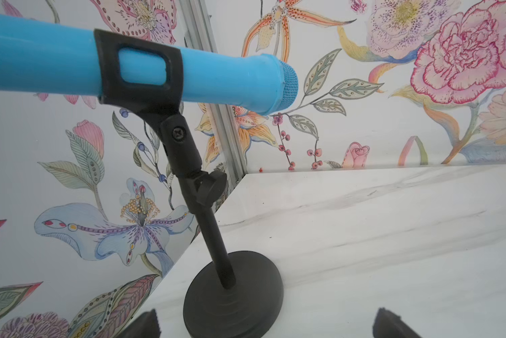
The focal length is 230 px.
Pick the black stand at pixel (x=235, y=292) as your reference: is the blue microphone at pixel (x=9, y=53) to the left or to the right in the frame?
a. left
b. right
a
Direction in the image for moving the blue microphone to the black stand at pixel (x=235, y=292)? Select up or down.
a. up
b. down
b
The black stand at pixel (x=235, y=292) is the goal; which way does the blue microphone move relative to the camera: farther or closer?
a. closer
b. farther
b
